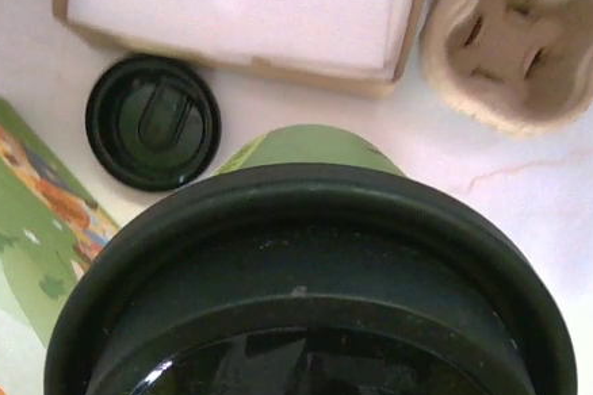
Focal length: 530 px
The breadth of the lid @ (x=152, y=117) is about 3.5 inches.
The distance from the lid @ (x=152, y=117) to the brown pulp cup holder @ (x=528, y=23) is 9.9 inches.
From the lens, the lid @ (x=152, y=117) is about 14.3 inches away.
